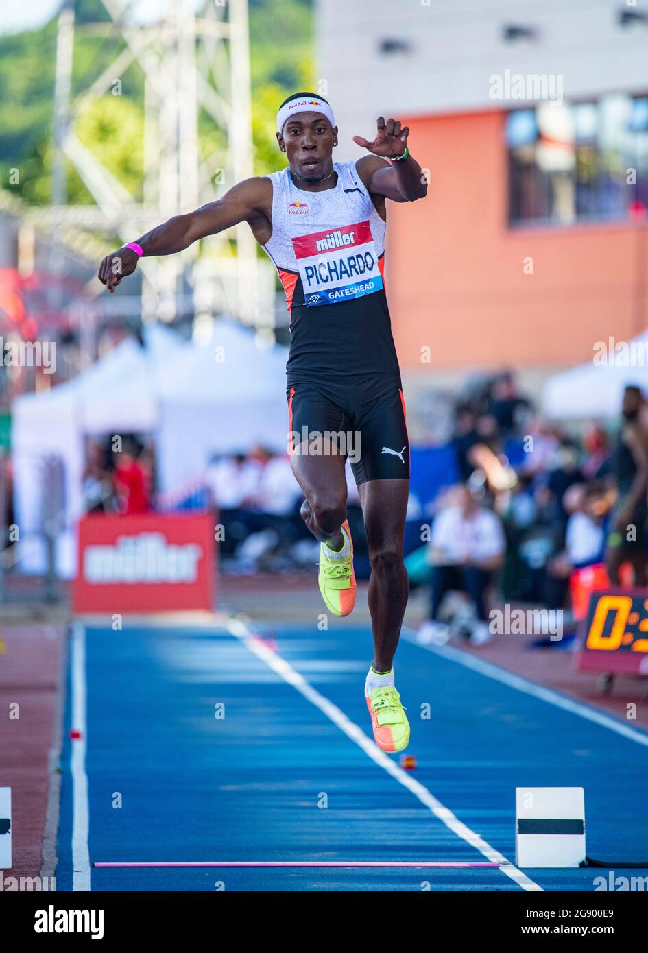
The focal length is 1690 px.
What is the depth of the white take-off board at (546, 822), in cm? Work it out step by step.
Endpoints: (550, 787), (550, 868)
True size ~ 35.1 cm
Size in pixels = 868 - 787 = 81 px
Distance from the camera = focal length * true size / size in pixels = 1690 * 35.1 / 81 = 732.3 cm
